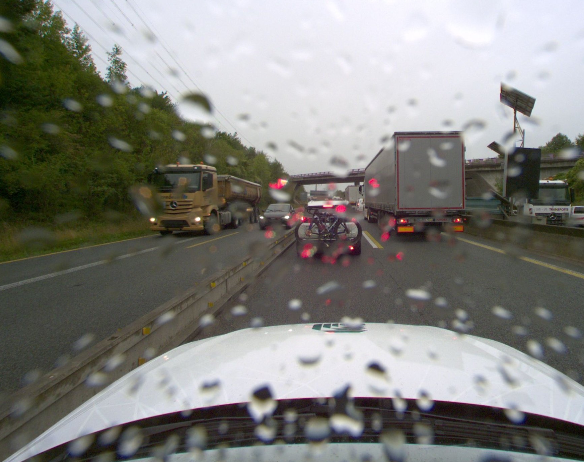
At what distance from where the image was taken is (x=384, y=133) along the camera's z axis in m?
11.0

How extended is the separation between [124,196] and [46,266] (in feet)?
45.6

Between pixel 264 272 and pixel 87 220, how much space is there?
14736 millimetres

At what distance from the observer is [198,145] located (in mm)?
44393

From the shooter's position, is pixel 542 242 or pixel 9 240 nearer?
pixel 542 242

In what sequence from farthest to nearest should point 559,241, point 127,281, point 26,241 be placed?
point 26,241
point 559,241
point 127,281

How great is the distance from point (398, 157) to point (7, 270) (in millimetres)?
11203

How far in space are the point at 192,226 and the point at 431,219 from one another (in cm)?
1074

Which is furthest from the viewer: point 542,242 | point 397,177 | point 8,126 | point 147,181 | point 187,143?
point 187,143

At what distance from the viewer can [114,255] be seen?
10367mm

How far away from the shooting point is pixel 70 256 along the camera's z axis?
1039cm

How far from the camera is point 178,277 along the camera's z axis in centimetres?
708

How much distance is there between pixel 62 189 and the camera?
18.8m

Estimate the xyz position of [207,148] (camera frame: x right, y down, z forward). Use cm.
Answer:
(-990, -1000, 4022)

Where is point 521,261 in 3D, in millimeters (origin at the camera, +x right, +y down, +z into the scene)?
(5652, 757, 7360)

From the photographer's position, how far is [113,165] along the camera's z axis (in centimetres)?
1980

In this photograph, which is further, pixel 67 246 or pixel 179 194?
pixel 179 194

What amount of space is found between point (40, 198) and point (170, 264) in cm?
1090

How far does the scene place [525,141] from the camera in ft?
40.0

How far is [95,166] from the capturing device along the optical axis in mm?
19771

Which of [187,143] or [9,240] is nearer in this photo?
[9,240]

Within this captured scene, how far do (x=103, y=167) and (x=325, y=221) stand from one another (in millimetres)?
15797

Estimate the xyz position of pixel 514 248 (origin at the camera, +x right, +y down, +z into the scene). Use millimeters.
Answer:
(6872, 553, 9234)
